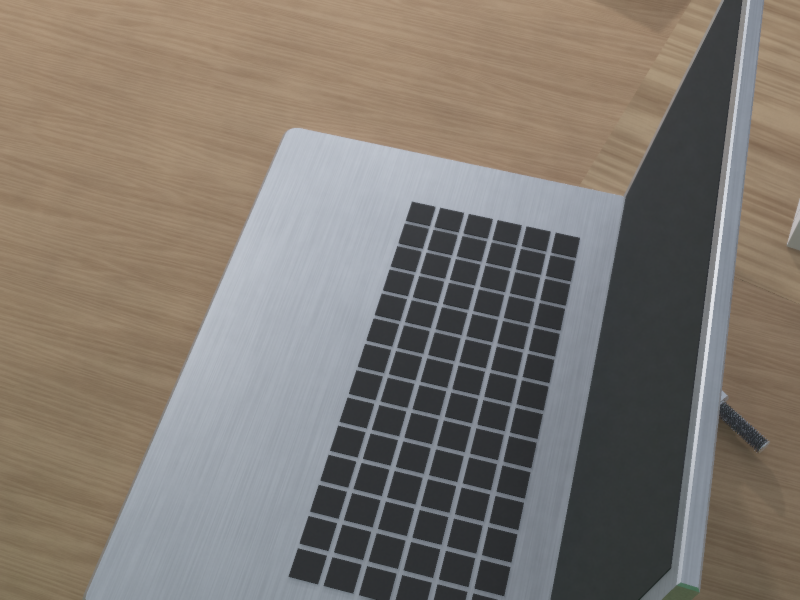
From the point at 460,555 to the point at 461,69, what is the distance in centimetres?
38.0

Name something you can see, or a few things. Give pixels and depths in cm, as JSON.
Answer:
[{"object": "bolt", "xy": [741, 426], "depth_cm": 64.9}]

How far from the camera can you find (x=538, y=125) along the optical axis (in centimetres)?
79.5

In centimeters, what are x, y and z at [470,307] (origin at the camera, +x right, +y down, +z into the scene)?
(4.3, 0.5, 69.0)

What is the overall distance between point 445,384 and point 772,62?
1.252 feet

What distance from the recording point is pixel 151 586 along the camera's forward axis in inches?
23.01

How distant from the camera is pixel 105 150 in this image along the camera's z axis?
0.771 meters

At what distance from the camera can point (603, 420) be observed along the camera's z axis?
57.9 cm

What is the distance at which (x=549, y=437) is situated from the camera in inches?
25.20

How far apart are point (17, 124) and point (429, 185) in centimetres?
29.1

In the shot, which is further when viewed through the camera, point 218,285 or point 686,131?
point 218,285

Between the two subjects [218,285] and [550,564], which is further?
[218,285]

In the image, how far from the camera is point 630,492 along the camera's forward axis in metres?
0.472

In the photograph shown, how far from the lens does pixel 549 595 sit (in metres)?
0.586

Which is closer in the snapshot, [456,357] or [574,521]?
[574,521]

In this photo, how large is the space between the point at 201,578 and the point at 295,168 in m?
0.286

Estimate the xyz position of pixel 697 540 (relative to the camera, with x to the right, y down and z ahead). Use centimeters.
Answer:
(10.0, 8.1, 37.9)

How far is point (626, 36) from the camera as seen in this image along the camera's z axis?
85.0cm
